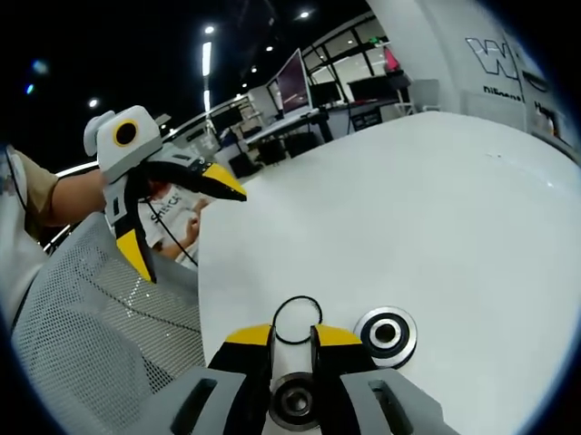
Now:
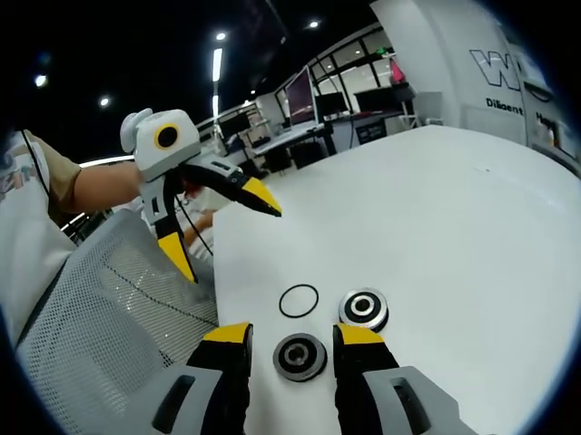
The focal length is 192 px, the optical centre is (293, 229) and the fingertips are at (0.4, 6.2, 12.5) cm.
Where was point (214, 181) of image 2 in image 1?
[178, 173]
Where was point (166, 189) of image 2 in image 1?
[128, 189]
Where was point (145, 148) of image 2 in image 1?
[105, 147]
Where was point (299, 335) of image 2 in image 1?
[298, 375]
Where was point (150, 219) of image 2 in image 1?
[110, 220]
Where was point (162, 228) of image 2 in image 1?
[120, 228]
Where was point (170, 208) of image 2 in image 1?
[131, 208]
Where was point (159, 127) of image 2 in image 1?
[117, 124]
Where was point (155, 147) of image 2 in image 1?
[115, 145]
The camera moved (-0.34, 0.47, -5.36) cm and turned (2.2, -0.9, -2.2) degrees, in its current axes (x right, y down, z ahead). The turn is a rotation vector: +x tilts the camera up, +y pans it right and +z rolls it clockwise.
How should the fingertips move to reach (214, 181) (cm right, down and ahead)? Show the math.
Same point in image 1: (178, 173)
Lens distortion: too large to triangulate
Depth ≈ 19.2 cm
Right of the camera ≈ -8.5 cm
Down from the camera ≈ -5.2 cm
Offset = (right, down, depth) − fingertips = (-8.5, -5.2, 19.2) − (0.4, 6.2, 12.5) = (-8.9, -11.4, 6.7) cm
Would closing now pinch that exact spot? no
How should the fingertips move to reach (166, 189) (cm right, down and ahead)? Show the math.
Same point in image 1: (128, 189)
Lens distortion: too large to triangulate
Depth ≈ 17.6 cm
Right of the camera ≈ -14.0 cm
Down from the camera ≈ -4.4 cm
Offset = (right, down, depth) − fingertips = (-14.0, -4.4, 17.6) − (0.4, 6.2, 12.5) = (-14.4, -10.6, 5.1) cm
Would closing now pinch that exact spot? no
